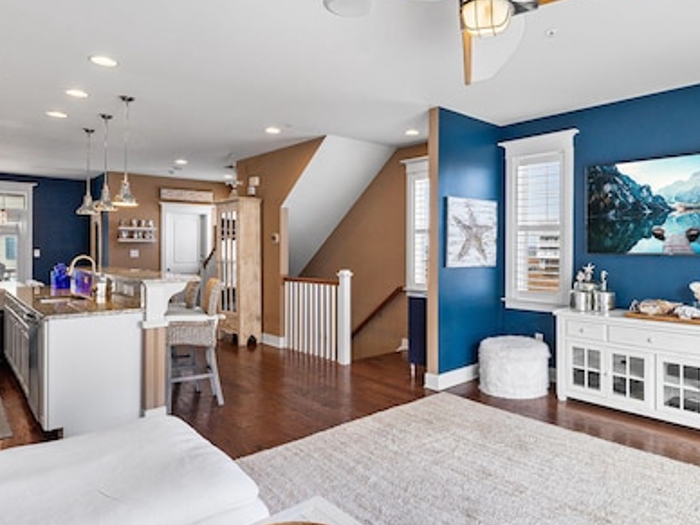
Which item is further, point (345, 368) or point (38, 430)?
point (345, 368)

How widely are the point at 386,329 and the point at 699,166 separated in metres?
4.29

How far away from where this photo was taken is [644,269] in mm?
3948

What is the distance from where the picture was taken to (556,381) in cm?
427

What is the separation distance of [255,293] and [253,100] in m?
3.12

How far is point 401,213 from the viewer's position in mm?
6461

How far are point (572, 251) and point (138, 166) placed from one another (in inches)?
276

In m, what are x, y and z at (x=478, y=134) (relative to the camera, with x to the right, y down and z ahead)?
(1.34, -1.32, 4.78)

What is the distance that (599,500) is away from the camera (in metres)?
2.45

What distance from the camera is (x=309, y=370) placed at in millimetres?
5255

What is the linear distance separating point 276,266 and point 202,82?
3.04 meters

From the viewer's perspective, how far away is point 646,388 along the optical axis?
3.49m

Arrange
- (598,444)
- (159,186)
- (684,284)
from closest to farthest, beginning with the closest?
(598,444) < (684,284) < (159,186)

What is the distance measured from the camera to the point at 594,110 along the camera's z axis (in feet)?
13.9

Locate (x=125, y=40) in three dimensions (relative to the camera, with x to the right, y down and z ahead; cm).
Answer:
(-141, -142, 320)

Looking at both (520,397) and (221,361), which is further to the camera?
(221,361)

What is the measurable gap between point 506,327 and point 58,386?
391 cm

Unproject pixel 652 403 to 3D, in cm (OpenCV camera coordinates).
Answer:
(230, 106, 347)

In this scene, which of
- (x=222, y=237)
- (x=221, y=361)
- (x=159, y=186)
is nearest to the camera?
(x=221, y=361)

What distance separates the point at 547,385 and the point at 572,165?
82.7 inches

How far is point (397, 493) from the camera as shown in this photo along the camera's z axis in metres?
2.63

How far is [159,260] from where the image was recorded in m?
9.30

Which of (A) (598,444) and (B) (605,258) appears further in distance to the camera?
(B) (605,258)
